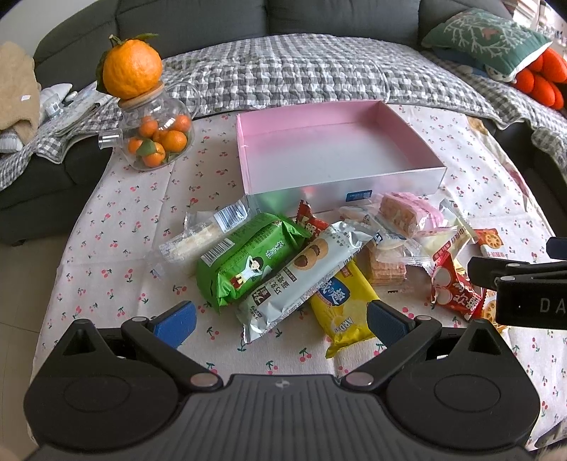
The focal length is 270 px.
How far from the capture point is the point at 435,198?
30.2 centimetres

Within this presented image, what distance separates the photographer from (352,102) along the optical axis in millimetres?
385

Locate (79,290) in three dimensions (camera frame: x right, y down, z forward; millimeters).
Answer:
(-261, 64, 264)

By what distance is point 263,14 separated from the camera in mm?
669

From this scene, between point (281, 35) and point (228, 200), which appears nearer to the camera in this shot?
point (228, 200)

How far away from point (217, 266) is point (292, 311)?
7.5 centimetres

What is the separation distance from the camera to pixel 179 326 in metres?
0.119

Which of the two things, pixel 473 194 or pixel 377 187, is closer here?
pixel 377 187

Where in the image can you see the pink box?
[248, 167]

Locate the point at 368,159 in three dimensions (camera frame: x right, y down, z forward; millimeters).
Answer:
(126, -117, 354)

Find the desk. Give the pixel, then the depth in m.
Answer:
(117, 227), 0.323 m

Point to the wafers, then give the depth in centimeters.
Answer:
(386,270), 22.7 centimeters

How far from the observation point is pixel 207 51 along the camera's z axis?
66.3cm

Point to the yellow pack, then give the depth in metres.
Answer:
(340,301), 0.211 metres

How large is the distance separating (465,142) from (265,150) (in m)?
0.377

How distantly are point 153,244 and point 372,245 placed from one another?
0.250 meters

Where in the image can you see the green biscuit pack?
[248,259]

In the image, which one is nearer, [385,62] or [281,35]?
[385,62]

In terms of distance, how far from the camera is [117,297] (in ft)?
0.843

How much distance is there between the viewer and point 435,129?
409mm

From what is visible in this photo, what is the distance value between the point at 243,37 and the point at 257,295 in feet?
2.943

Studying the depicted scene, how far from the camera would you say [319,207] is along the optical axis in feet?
0.963
